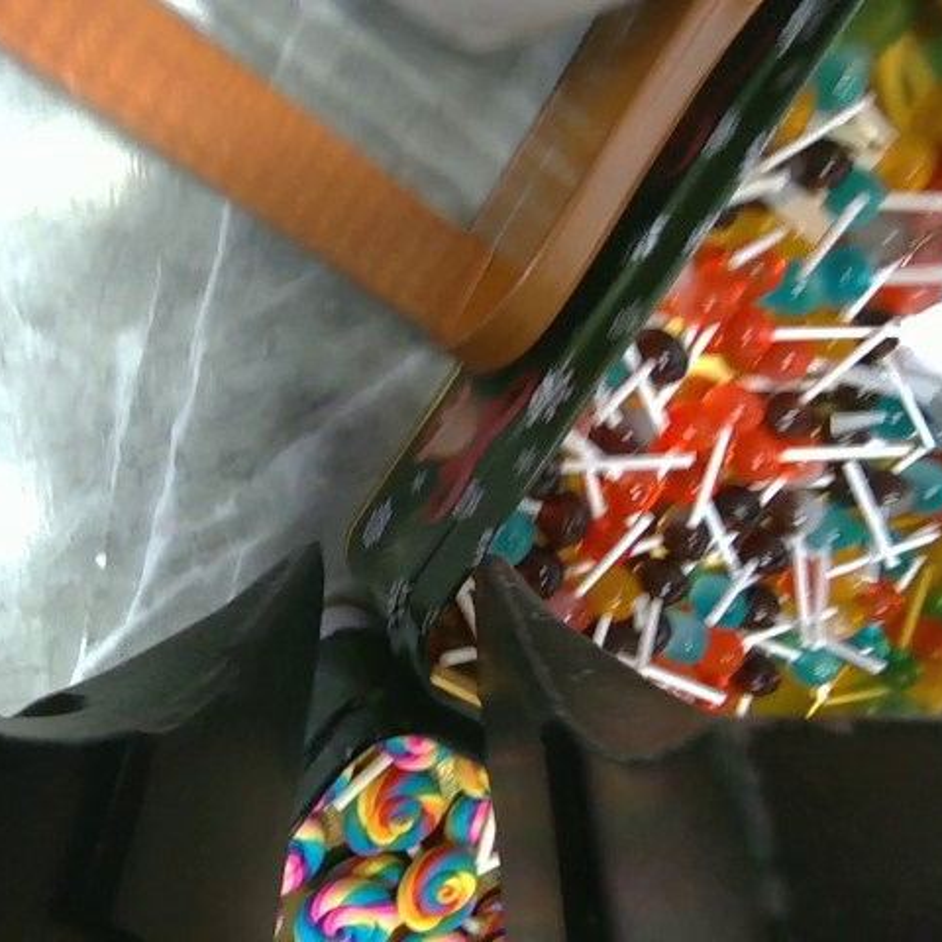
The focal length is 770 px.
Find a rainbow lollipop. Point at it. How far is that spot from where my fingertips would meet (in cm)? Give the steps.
Where the fingertips would meet: at (396, 567), depth ≈ 14.9 cm
Rainbow lollipop: at (397, 813), depth ≈ 19.9 cm
Forward = object depth − fingertip depth = 19.9 − 14.9 = 5.0 cm
Right of the fingertips ≈ -0.2 cm
Down from the fingertips ≈ 7.0 cm
Total distance = √(forward² + right² + down²) = √(5.0² + (-0.2)² + 7.0²) = 8.6 cm
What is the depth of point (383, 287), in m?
0.15
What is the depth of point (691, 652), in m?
0.21
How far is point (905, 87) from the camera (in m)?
0.18
